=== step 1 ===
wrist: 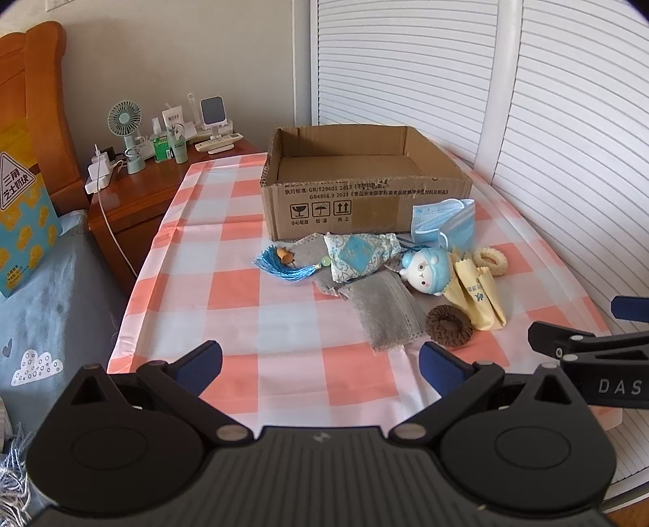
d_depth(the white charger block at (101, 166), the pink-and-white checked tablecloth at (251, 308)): 0.322 metres.
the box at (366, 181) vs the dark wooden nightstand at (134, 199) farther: The dark wooden nightstand.
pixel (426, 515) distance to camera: 0.036 metres.
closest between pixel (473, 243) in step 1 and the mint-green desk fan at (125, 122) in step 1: Pixel (473, 243) in step 1.
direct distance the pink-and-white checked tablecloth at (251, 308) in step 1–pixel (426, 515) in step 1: 0.270 metres.
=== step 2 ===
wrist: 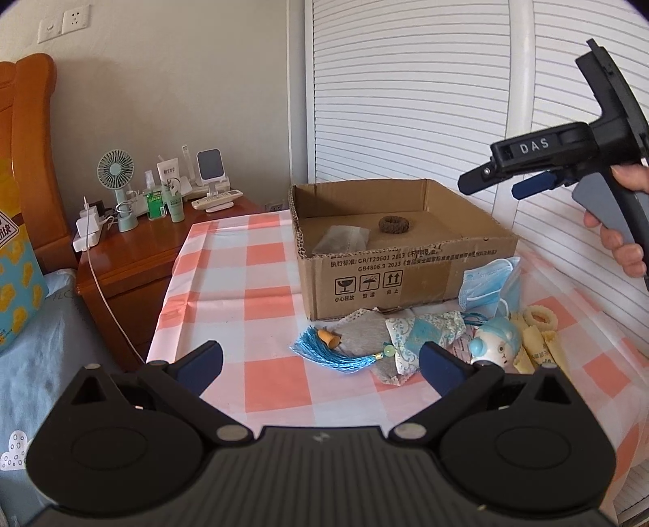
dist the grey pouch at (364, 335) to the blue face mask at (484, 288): 0.149 metres.
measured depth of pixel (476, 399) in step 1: 0.066 metres.
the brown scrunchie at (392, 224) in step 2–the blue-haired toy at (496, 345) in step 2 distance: 0.260 metres.
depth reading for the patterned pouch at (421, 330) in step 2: 0.240 metres.
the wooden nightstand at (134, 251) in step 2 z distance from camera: 0.562 metres.
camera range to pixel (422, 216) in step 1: 0.340 metres.
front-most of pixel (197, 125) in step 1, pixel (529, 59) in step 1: Pixel (529, 59) in step 1.
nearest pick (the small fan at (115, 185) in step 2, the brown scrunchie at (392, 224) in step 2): The brown scrunchie.
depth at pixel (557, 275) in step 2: 0.354 metres.
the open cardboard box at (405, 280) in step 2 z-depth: 0.296 metres.
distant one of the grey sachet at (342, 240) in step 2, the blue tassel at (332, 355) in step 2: The grey sachet.
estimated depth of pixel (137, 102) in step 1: 0.733 metres.
